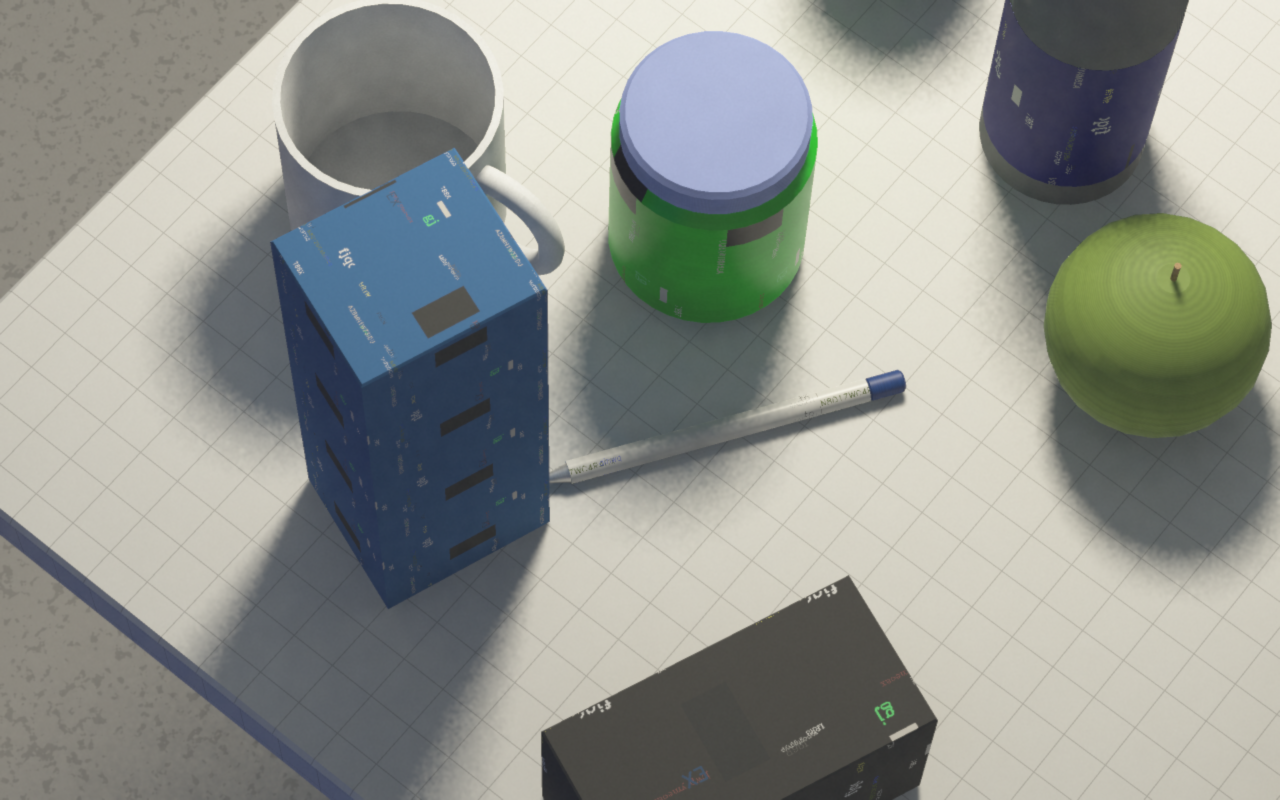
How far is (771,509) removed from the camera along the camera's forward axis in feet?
4.397

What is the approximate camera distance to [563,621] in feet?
4.330

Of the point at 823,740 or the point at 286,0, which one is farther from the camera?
the point at 286,0

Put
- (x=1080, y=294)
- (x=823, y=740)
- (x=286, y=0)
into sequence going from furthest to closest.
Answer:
(x=286, y=0) > (x=1080, y=294) > (x=823, y=740)

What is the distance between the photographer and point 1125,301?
51.05 inches

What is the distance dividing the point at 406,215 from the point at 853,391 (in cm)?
24.8

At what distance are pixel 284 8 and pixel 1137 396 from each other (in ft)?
3.962

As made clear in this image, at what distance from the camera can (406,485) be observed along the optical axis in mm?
1231

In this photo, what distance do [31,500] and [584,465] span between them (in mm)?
208

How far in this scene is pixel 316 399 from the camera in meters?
1.235

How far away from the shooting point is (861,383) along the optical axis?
1.353 metres

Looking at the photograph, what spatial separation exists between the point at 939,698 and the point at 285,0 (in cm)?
121.1

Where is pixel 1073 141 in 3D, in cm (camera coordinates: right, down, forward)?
(16.5, -9.8, 135.1)

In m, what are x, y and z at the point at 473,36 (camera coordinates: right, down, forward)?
(-0.062, -0.135, 1.326)

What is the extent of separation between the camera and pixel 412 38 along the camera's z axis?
1352 millimetres

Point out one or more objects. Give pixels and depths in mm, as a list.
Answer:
- mug (395, 112): 1404 mm
- jar (711, 176): 1283 mm

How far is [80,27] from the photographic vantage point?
94.22 inches
